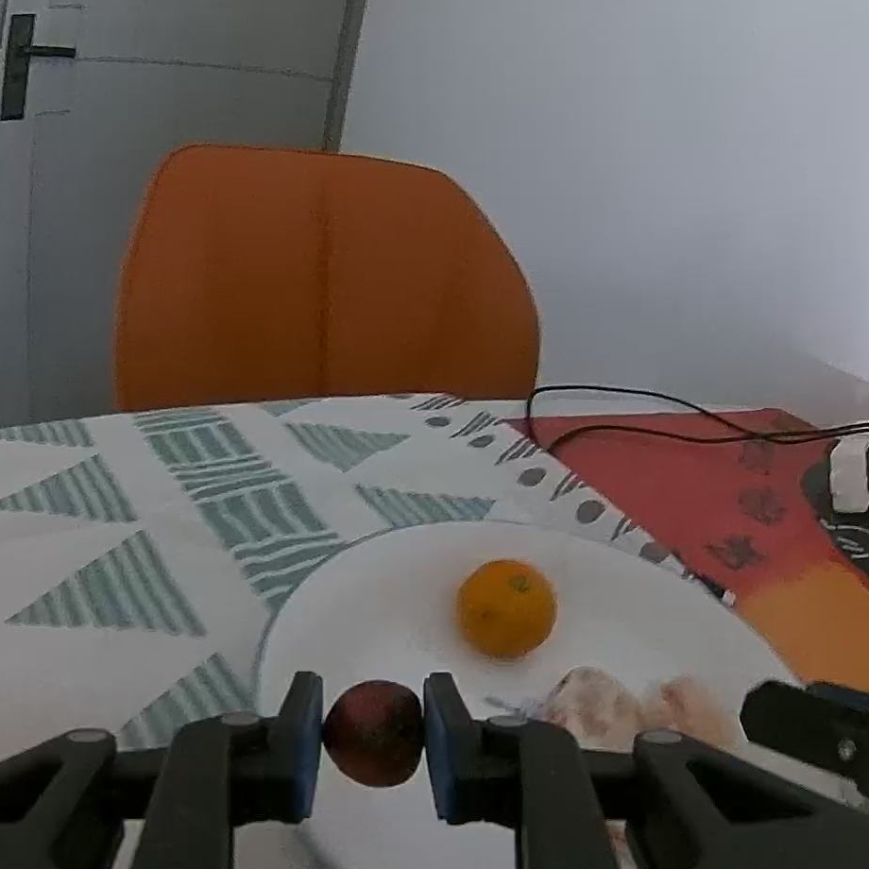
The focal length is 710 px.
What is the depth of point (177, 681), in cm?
23.6
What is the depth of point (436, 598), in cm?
27.5
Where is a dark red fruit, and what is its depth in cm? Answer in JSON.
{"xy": [371, 729], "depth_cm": 13.0}
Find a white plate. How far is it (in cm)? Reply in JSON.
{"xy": [371, 615], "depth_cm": 25.4}
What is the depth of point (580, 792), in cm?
8.0
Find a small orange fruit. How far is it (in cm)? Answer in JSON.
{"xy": [507, 602], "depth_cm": 26.0}
